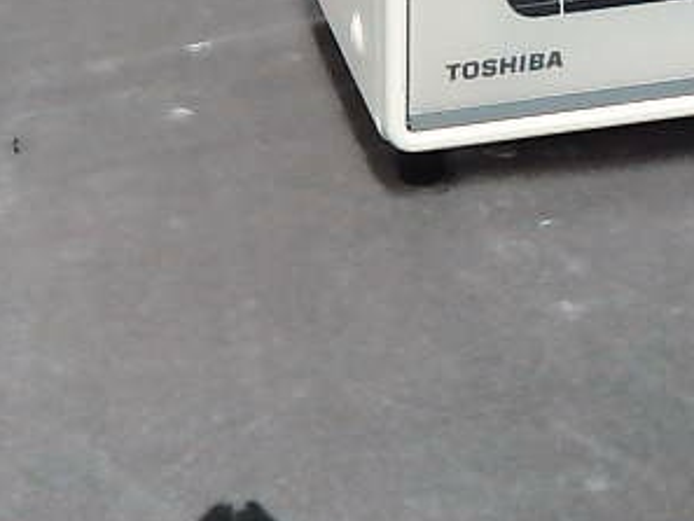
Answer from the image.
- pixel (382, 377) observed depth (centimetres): 32
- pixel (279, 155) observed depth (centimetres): 45
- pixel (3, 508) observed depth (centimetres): 28
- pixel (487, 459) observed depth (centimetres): 29
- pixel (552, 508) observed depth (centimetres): 28
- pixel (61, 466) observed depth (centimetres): 29
